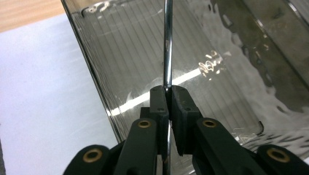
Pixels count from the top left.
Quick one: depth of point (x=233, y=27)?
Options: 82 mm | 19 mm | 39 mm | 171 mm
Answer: 171 mm
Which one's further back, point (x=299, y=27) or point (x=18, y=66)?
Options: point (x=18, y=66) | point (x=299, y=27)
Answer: point (x=18, y=66)
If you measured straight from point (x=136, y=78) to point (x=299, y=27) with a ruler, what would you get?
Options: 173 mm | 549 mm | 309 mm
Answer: 173 mm
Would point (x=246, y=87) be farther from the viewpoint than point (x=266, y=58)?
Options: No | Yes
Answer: Yes
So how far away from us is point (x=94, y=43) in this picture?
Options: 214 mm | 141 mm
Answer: 214 mm
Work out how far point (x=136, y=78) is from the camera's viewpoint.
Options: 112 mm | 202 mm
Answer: 202 mm
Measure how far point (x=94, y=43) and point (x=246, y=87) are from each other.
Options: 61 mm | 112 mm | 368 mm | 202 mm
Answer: 202 mm
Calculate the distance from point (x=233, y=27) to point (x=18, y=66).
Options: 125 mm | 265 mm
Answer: 265 mm
